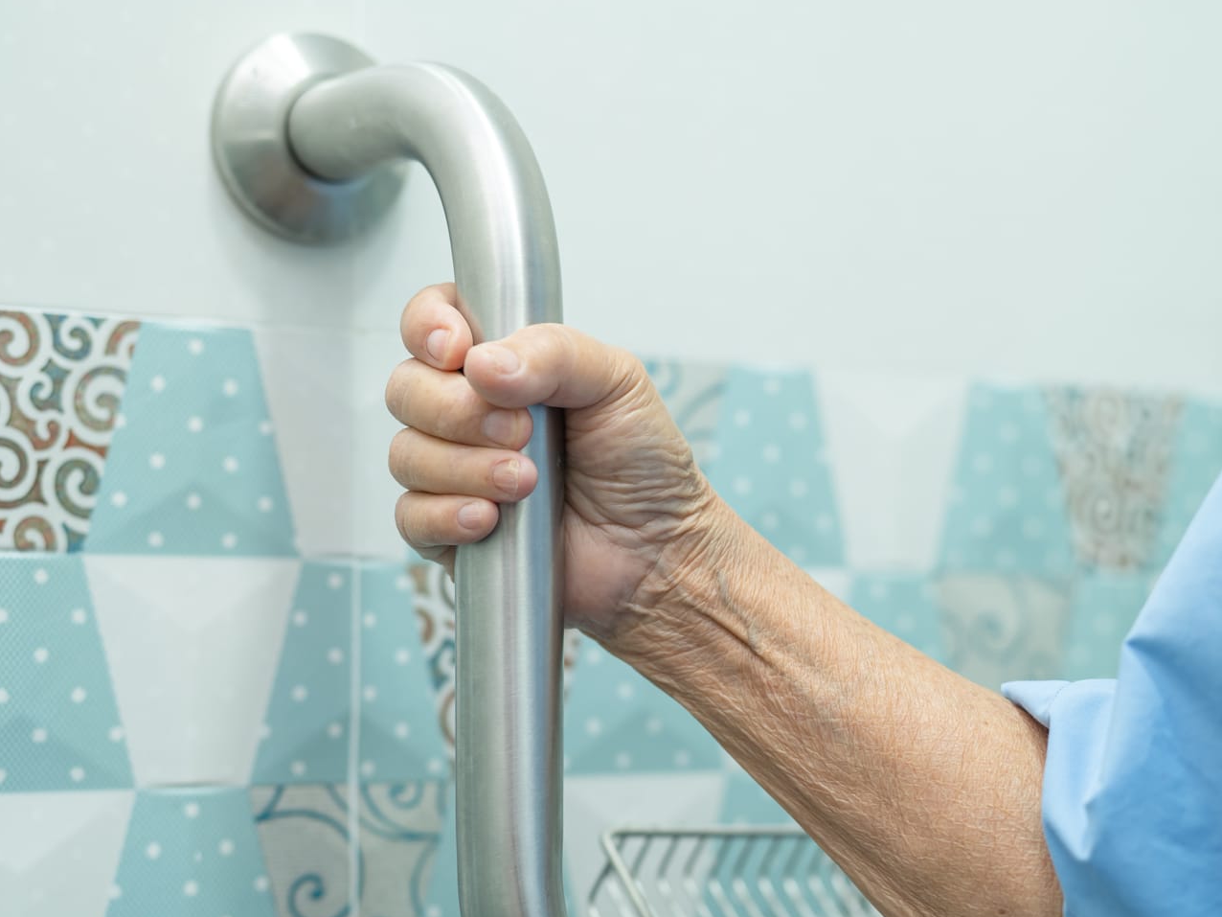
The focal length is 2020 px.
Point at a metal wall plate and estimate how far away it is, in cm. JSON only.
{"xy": [271, 149], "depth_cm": 79.4}
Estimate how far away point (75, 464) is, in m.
0.790
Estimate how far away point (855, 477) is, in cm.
95.3
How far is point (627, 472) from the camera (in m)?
0.699
